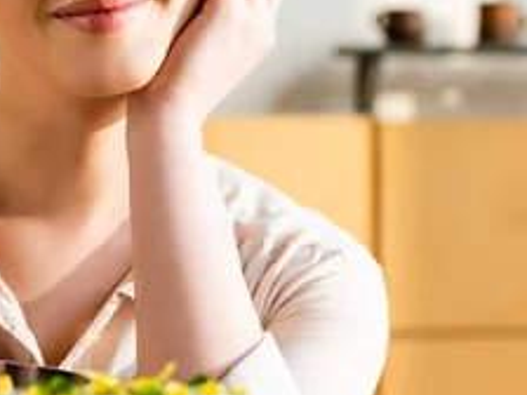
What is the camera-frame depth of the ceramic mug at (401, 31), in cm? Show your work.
Edge pixels: (377, 24), (426, 24)
True size parallel to the image plane ≈ 8.8 cm
Size in the image = 426 - 377 = 49 px
Focal length ≈ 2030 px
Distance from the camera = focal length * true size / size in the image = 2030 * 8.8 / 49 = 364.6 cm
